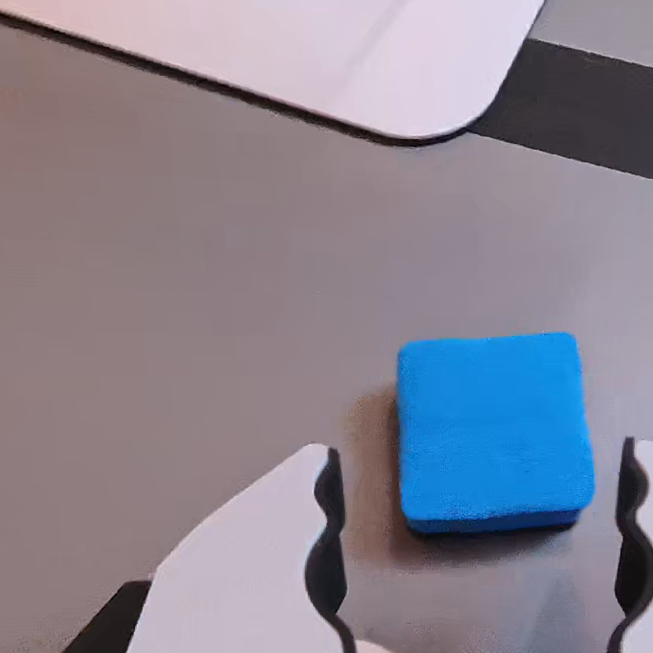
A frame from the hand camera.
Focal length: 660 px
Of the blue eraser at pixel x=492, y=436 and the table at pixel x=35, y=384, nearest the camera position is the blue eraser.
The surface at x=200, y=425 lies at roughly 21 cm from the camera.
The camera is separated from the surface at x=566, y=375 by 17 cm.
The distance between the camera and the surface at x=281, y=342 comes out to 22 cm.
